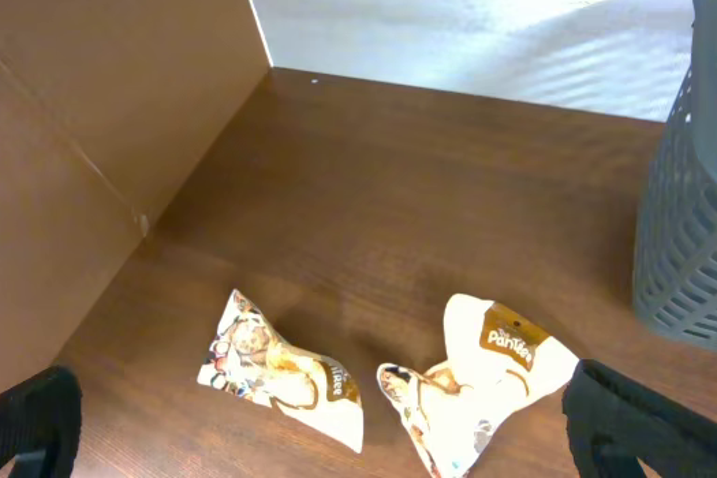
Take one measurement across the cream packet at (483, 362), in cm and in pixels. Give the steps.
Actual size ≈ 17.4 cm
Edges: (408, 432), (528, 322)
Size in the image = √((528 - 408)² + (432 - 322)²) = 163 px
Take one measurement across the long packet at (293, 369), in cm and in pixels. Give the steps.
Actual size ≈ 18.2 cm
Edges: (215, 336), (360, 398)
Size in the image = √((360 - 215)² + (398 - 336)²) = 158 px
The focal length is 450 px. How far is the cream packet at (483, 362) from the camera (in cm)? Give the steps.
Distance from the camera = focal length × actual size / size in the image = 450 × 17.4 / 163 = 48.0 cm
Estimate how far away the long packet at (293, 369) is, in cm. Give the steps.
Distance from the camera = focal length × actual size / size in the image = 450 × 18.2 / 158 = 51.8 cm
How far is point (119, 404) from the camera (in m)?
0.550
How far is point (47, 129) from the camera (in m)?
0.520
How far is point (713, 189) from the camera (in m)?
0.280
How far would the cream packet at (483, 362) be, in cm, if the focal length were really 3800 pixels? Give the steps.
Distance from the camera = focal length × actual size / size in the image = 3800 × 17.4 / 163 = 405.6 cm
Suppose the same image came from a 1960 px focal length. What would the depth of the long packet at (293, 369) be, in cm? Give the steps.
Distance from the camera = focal length × actual size / size in the image = 1960 × 18.2 / 158 = 225.8 cm
